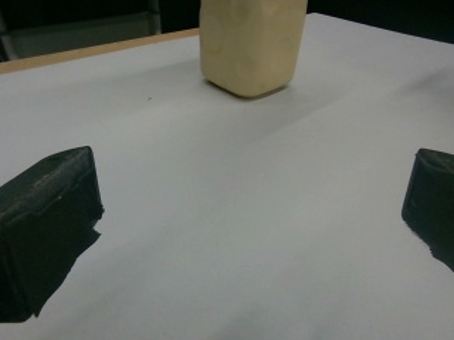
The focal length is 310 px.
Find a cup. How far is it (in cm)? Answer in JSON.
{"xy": [251, 43], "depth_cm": 26.5}
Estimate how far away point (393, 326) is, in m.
0.13
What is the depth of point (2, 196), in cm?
6.2
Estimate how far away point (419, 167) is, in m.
0.08
